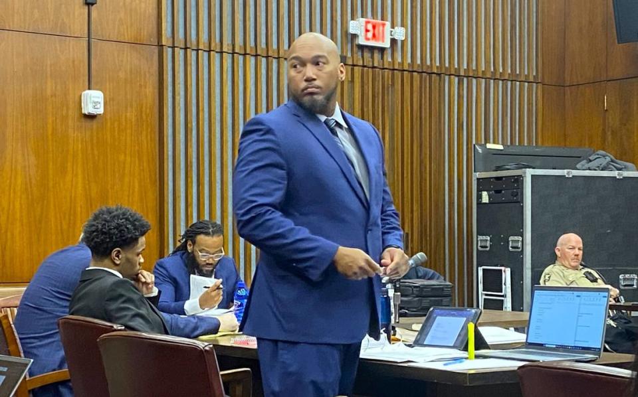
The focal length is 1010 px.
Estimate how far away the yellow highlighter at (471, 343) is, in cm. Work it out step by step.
Opposite edges: (471, 322), (471, 359)
True size ≈ 10.8 cm
Size in the image = 359 - 322 = 37 px
Distance = focal length × true size / size in the image = 1010 × 10.8 / 37 = 294.8 cm
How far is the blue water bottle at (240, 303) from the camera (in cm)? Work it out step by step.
Opposite edges: (240, 278), (240, 323)
True size ≈ 19.8 cm
Size in the image = 323 - 278 = 45 px
Distance = focal length × true size / size in the image = 1010 × 19.8 / 45 = 444.4 cm
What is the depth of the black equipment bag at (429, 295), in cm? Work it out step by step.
Opposite edges: (400, 298), (452, 298)
True size ≈ 28.8 cm
Size in the image = 452 - 400 = 52 px
Distance = focal length × true size / size in the image = 1010 × 28.8 / 52 = 559.4 cm
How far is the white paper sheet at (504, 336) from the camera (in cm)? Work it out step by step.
Opposite edges: (482, 335), (526, 335)
True size ≈ 15.2 cm
Size in the image = 526 - 482 = 44 px
Distance = focal length × true size / size in the image = 1010 × 15.2 / 44 = 348.9 cm
